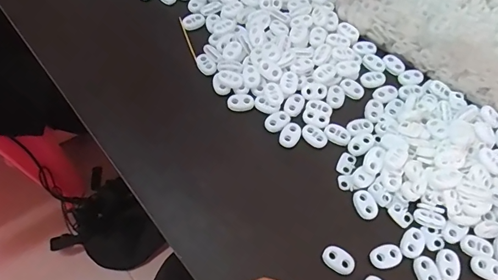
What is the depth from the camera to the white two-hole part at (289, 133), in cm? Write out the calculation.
Edges: (290, 122), (290, 148)
True size across the line of sight ≈ 2.1 cm
Size in pixels = 148 - 122 = 26 px
Focal length ≈ 400 px
Distance from the camera = focal length × true size / size in pixels = 400 × 2.1 / 26 = 32.3 cm
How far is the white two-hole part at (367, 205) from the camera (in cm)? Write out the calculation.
Edges: (358, 190), (372, 219)
True size across the line of sight ≈ 2.4 cm
Size in pixels = √((372 - 358)² + (219 - 190)²) = 32 px
Distance from the camera = focal length × true size / size in pixels = 400 × 2.4 / 32 = 30.0 cm
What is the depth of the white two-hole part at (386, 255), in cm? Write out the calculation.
Edges: (369, 256), (402, 256)
True size across the line of sight ≈ 2.4 cm
Size in pixels = 402 - 369 = 33 px
Distance from the camera = focal length × true size / size in pixels = 400 × 2.4 / 33 = 29.1 cm
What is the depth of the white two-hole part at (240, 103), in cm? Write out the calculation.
Edges: (226, 103), (254, 103)
True size across the line of sight ≈ 2.4 cm
Size in pixels = 254 - 226 = 28 px
Distance from the camera = focal length × true size / size in pixels = 400 × 2.4 / 28 = 34.3 cm
